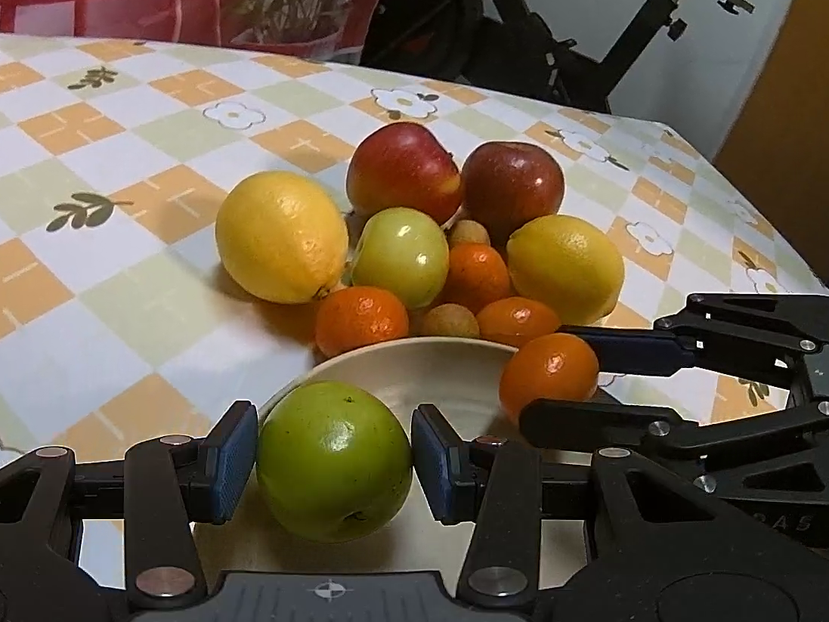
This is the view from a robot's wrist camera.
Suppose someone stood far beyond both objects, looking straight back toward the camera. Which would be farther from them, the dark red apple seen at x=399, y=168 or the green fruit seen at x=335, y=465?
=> the green fruit
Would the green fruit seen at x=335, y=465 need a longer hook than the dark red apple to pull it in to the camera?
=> no
